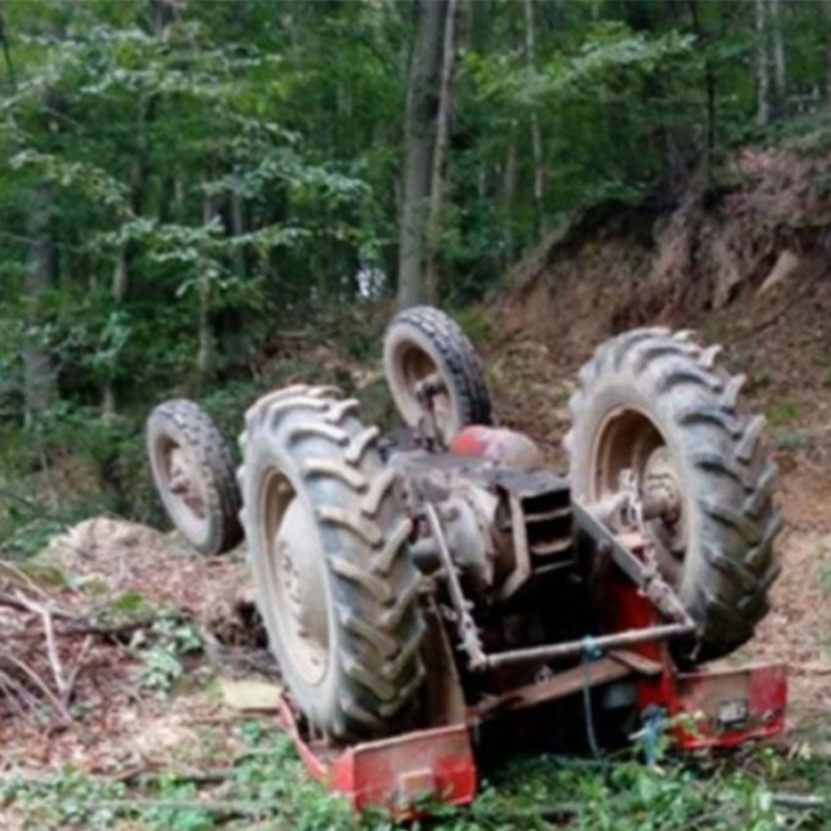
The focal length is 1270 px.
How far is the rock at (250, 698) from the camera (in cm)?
550.4
